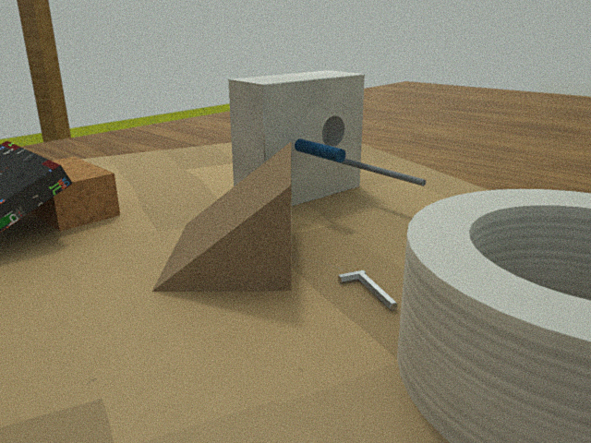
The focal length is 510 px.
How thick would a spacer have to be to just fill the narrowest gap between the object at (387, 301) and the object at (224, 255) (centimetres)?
2.1
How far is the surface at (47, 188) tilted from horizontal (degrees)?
90
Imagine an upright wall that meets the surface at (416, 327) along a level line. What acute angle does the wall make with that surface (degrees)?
0
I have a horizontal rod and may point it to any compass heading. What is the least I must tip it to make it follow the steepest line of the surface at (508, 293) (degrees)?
0
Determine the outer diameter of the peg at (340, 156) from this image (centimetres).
0.8
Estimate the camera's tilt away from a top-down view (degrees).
68
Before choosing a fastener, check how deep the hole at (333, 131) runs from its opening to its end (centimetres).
1.5
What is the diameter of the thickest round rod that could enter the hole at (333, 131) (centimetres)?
2.1
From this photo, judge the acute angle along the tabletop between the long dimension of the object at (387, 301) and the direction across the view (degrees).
69
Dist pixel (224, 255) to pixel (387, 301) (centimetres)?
7.2
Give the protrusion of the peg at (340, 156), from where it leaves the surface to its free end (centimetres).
3.7
